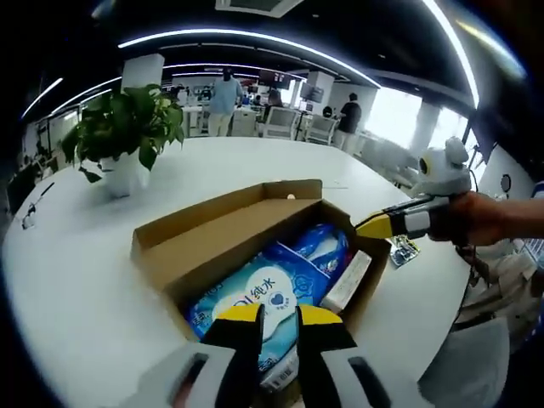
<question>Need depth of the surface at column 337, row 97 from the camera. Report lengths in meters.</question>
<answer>4.519 m</answer>
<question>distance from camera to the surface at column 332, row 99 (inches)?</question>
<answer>184.3 in</answer>
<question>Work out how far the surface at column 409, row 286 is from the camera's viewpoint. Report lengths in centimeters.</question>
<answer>29.9 cm</answer>
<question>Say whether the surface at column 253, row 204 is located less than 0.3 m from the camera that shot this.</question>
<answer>No</answer>
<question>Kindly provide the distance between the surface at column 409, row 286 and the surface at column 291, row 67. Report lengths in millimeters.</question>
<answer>6745 mm</answer>
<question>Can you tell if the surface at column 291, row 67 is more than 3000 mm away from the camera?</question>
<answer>Yes</answer>
